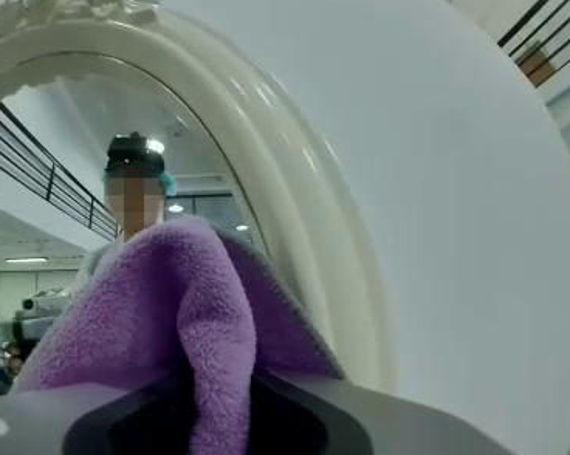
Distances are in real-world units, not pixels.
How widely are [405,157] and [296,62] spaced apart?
0.332ft

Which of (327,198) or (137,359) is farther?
(327,198)

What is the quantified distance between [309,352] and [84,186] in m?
5.26

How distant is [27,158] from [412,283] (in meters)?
4.27

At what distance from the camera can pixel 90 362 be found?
0.06 metres

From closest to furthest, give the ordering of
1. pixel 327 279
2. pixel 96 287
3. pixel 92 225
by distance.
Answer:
1. pixel 96 287
2. pixel 327 279
3. pixel 92 225

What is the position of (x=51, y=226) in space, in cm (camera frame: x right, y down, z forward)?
(-374.6, -9.5, 262.5)

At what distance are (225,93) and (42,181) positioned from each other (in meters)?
4.36

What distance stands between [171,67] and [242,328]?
0.544 ft

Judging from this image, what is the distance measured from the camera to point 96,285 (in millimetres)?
73

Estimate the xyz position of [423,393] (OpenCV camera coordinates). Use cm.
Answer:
(9.0, 9.6, 11.8)

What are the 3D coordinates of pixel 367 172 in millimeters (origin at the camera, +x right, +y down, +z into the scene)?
(51, -33, 144)

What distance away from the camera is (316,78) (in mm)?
158

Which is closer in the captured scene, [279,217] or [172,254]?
[172,254]

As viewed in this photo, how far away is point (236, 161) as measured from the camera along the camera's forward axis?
128 millimetres

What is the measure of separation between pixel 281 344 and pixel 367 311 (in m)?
0.05

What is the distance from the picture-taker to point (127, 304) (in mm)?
78

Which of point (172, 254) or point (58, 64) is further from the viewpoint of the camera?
point (58, 64)

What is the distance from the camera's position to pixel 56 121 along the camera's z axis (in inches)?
101.13

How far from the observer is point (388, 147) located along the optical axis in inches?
6.22

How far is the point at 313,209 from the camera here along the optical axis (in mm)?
117

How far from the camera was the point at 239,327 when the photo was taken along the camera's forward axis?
0.277 ft

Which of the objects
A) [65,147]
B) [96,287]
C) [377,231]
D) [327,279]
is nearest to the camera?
[96,287]
